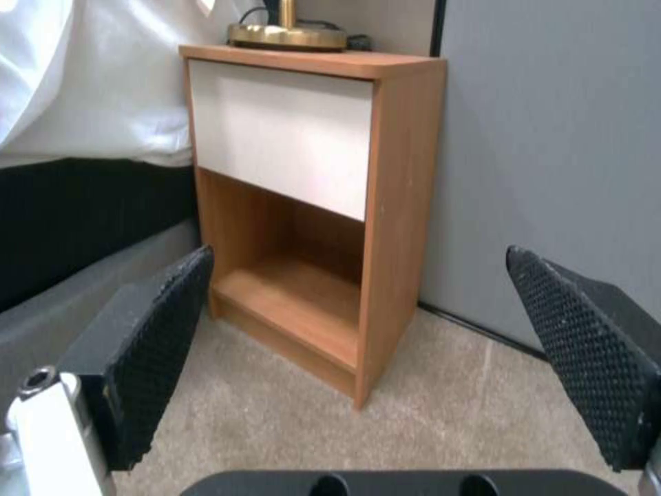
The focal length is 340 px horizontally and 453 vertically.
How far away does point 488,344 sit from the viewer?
0.74 metres

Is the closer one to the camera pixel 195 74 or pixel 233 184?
pixel 195 74

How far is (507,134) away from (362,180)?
0.34 m

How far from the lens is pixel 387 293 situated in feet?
1.95

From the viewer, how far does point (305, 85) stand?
1.551ft

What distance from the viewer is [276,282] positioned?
0.77 m

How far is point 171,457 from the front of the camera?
0.53 meters

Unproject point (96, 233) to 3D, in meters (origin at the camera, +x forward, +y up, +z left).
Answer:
(0.548, 0.020, 0.384)

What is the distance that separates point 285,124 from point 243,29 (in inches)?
6.82

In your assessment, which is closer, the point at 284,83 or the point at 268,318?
the point at 284,83

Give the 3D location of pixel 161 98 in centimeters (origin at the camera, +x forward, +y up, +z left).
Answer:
(57.6, 19.6, 29.2)

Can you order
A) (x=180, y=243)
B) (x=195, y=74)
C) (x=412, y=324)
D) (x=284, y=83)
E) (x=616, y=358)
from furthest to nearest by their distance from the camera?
(x=412, y=324), (x=180, y=243), (x=195, y=74), (x=284, y=83), (x=616, y=358)

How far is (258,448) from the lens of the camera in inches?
21.63

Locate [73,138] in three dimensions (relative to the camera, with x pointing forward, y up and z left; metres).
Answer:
(0.471, 0.118, 0.365)

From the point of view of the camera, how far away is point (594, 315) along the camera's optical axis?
0.266 ft

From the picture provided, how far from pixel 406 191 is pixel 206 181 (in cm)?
39.0

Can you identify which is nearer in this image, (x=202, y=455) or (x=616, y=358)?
(x=616, y=358)

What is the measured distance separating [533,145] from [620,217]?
167 millimetres

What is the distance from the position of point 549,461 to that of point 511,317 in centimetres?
23.7

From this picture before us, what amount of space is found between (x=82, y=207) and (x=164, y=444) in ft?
1.03

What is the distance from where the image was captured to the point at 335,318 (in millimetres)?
687

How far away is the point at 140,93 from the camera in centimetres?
54.7

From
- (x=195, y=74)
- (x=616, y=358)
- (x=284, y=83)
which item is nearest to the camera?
(x=616, y=358)
